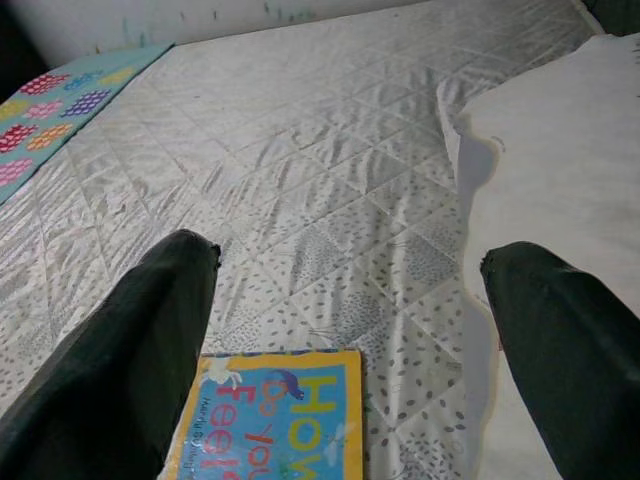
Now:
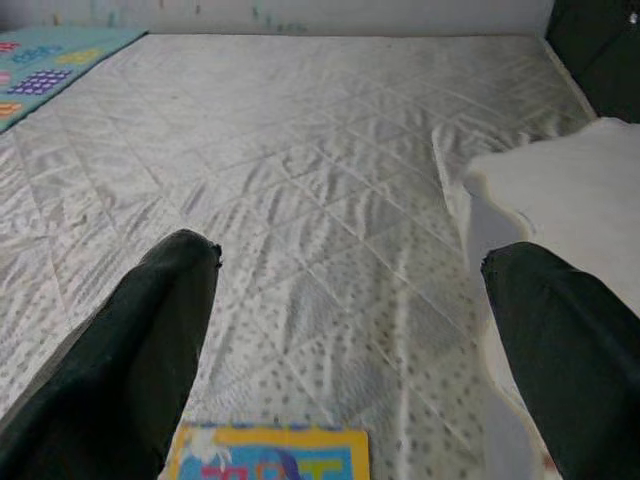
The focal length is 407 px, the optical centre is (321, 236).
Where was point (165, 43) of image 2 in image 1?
[189, 51]
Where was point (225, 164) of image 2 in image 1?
[241, 146]
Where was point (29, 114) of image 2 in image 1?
[78, 131]
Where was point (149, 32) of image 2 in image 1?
[175, 44]
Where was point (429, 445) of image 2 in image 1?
[420, 360]
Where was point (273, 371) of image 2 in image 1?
[280, 310]
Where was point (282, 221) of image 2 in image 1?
[290, 187]
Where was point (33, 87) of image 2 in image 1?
[81, 108]
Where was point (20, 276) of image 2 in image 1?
[75, 257]
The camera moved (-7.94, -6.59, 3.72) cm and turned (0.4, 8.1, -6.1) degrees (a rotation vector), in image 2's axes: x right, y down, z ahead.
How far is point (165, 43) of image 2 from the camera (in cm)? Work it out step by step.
Same point in image 1: (189, 51)
Lens distortion: small
Corrected for the turn = (189, 51) rotated by (-0.4, -8.1, 6.1) degrees = (145, 28)
Disparity in x = 145 - 165 = -20 px
Pixels from centre = 145 - 321 = -176 px
Depth = (focal length * move right - pixels from centre * move ahead) / disparity = (407 * (-7.94) - (-176) * 3.72) / (-20) = (-3231.58 - (-654.72)) / (-20) = -2576.86 / (-20) = 128.8 cm
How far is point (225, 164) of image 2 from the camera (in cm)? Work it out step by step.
Same point in image 1: (241, 146)
Lens distortion: small
Corrected for the turn = (241, 146) rotated by (-0.4, -8.1, 6.1) degrees = (190, 134)
Disparity in x = 190 - 225 = -35 px
Pixels from centre = 190 - 321 = -131 px
Depth = (focal length * move right - pixels from centre * move ahead) / disparity = (407 * (-7.94) - (-131) * 3.72) / (-35) = (-3231.58 - (-487.32)) / (-35) = -2744.26 / (-35) = 78.4 cm
